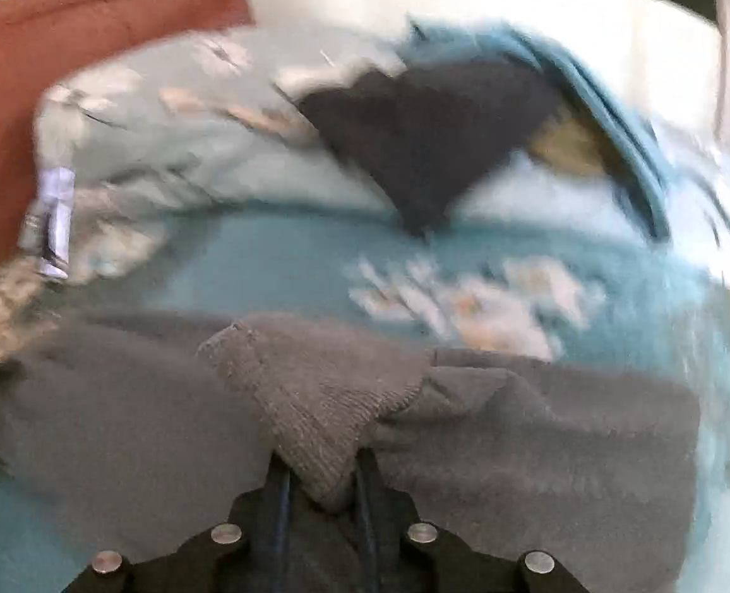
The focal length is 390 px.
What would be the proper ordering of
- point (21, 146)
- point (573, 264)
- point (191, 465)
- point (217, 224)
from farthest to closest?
point (21, 146), point (217, 224), point (573, 264), point (191, 465)

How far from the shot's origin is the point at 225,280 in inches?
14.12

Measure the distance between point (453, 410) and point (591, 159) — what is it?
38.2 centimetres

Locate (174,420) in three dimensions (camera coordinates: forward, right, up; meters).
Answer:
(0.182, -0.102, -0.065)

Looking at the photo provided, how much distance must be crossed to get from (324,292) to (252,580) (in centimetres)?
28.2

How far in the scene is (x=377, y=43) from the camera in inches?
46.26

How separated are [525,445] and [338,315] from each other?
0.191m

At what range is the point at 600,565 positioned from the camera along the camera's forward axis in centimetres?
11.1

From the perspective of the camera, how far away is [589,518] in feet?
0.419

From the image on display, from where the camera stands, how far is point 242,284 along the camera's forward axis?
0.352 m

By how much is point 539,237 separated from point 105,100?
67.3 centimetres

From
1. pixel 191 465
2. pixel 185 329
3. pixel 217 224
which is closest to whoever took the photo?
pixel 191 465

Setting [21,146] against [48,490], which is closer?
[48,490]

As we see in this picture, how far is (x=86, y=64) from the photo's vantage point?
621 mm

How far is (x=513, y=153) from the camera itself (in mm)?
365

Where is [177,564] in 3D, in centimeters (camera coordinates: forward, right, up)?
(5.6, -3.6, -5.2)

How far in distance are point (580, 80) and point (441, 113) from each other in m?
0.169

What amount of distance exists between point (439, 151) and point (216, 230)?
0.890 ft

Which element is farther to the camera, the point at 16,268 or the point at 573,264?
the point at 16,268

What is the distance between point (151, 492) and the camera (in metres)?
0.152

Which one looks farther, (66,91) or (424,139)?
(66,91)

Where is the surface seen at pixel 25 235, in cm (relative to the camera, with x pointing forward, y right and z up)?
(52.2, -62.9, 15.1)

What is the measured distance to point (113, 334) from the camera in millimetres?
239
